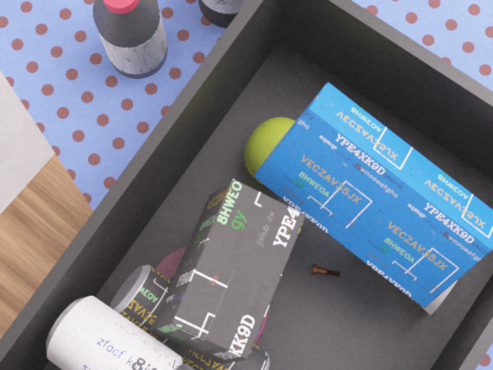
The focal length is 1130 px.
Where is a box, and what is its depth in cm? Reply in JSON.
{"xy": [378, 196], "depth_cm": 87.2}
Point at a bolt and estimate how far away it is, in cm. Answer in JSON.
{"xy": [324, 271], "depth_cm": 100.6}
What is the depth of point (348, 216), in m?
0.896
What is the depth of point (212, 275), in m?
0.853
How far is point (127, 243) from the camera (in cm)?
99.5
